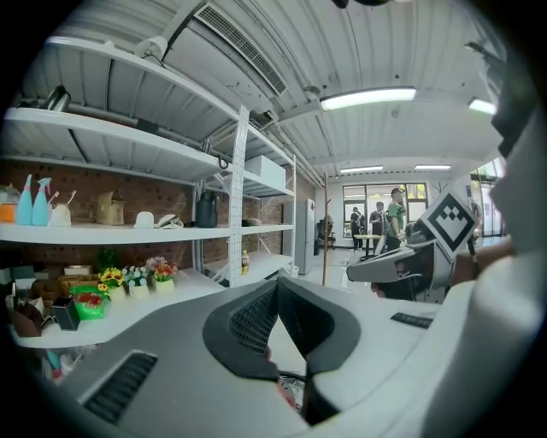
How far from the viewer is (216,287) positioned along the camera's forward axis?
0.815 metres

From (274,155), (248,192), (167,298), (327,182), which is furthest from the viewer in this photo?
(327,182)

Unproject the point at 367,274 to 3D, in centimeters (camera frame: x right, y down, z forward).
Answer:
(13.3, 8.1, 15.2)

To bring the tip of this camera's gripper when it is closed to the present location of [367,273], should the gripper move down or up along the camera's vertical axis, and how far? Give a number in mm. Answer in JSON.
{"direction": "down", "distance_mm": 26}

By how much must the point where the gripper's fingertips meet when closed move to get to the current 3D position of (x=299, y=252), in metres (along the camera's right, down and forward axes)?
(0.472, 0.624, 2.312)

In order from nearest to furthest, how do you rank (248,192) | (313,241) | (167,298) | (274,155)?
1. (167,298)
2. (274,155)
3. (248,192)
4. (313,241)

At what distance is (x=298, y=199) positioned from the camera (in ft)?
11.880

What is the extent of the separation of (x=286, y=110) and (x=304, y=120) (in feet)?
1.378

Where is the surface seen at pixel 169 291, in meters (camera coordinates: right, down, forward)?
(-0.675, 0.474, 0.629)

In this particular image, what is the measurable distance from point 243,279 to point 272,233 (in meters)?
1.508

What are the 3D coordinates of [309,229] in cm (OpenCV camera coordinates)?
(69.6, 23.7, 250.3)

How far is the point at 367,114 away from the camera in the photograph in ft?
5.143

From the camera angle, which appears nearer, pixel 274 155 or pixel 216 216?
pixel 216 216

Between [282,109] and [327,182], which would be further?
[327,182]

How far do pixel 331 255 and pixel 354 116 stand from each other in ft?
12.081

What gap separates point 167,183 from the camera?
0.941 m

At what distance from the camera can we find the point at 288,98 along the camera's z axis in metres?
1.515

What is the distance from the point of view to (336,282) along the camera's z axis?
201.7 cm

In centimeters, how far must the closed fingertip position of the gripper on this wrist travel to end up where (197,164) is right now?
81.5

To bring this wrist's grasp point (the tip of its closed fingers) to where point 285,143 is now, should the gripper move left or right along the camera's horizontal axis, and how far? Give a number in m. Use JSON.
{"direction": "right", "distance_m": 0.203}

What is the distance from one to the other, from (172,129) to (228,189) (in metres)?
0.833

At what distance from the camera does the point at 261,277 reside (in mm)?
1079

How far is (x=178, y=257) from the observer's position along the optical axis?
1.036 metres

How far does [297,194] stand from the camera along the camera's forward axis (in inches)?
138.54

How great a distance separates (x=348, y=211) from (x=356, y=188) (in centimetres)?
102.3

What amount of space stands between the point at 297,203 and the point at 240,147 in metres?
1.778

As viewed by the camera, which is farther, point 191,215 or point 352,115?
point 352,115
